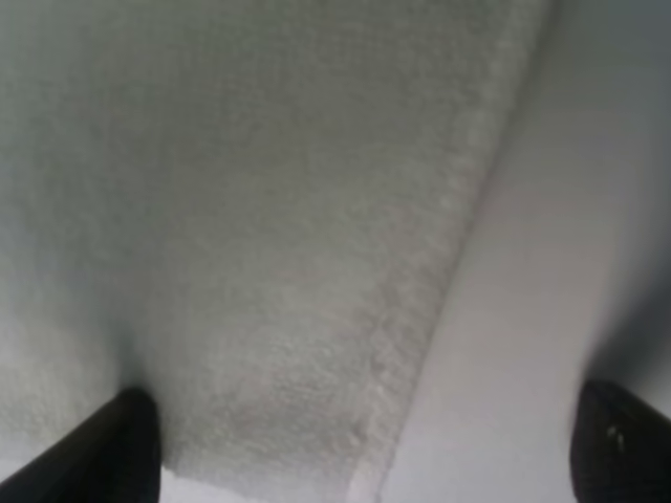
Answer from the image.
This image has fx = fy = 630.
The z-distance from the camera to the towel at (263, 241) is four inches.
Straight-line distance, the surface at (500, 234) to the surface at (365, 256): one inch.
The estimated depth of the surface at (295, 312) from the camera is four inches.
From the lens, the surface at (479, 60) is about four inches away.
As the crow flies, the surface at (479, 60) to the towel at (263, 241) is two inches.
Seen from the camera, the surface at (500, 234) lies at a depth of four inches.
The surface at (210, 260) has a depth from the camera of four inches.
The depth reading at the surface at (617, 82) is four inches.
